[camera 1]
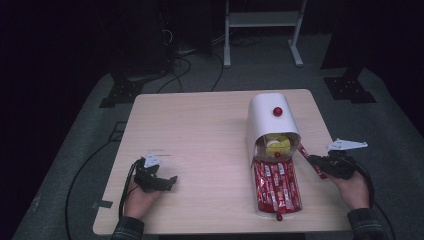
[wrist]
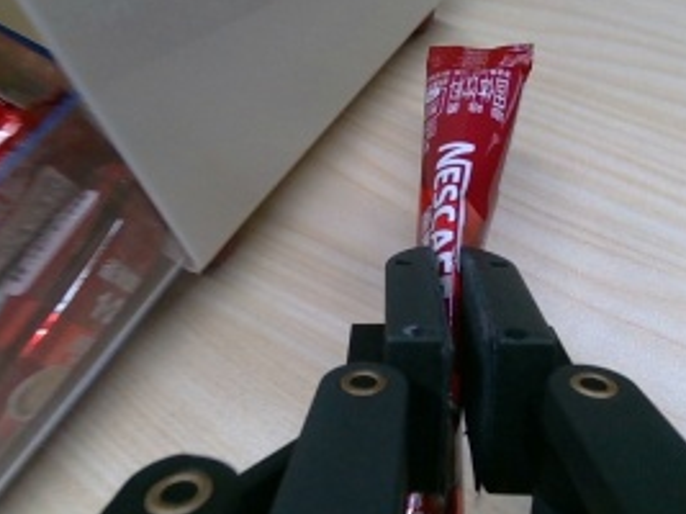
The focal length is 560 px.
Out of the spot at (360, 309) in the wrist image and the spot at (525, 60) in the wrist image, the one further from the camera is the spot at (360, 309) in the wrist image.
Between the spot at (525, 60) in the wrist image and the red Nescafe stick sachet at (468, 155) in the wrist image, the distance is 0.032 meters.
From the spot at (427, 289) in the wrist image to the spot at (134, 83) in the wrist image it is 0.068 meters.
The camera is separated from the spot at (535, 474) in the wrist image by 0.073 meters.
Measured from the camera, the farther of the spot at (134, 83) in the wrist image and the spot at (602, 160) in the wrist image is the spot at (602, 160) in the wrist image.
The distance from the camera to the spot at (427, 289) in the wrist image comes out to 0.086 meters.
